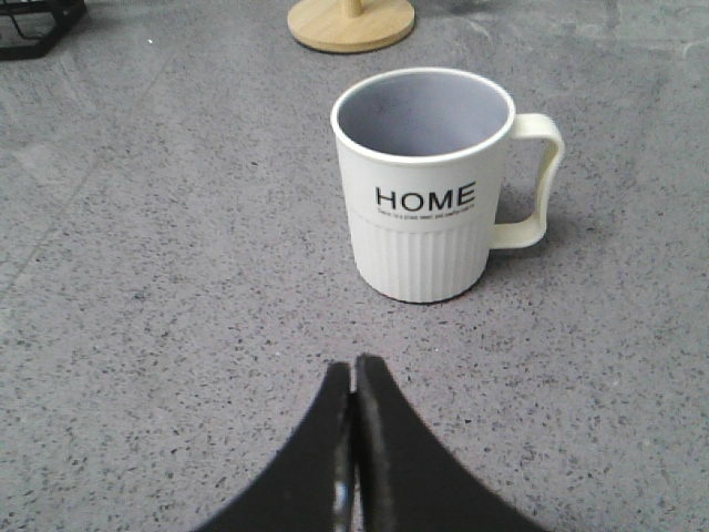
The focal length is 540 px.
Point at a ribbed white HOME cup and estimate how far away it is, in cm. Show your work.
Position in the image: (424, 133)
Edge pixels: (436, 68), (472, 284)
Size in pixels = sqrt((472 - 436)^2 + (284 - 68)^2) = 219 px
Physical size ≈ 11.4 cm
Distance = focal length * physical size / size in pixels = 540 * 11.4 / 219 = 28.1 cm
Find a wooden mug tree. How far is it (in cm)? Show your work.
Position in the image: (343, 27)
Edge pixels: (289, 26), (412, 26)
Size in pixels = 412 - 289 = 123 px
Physical size ≈ 11.9 cm
Distance = focal length * physical size / size in pixels = 540 * 11.9 / 123 = 52.2 cm
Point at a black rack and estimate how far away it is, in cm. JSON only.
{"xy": [40, 22], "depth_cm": 60.6}
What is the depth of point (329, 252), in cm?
32.6
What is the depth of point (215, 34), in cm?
56.4
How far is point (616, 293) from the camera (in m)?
0.288
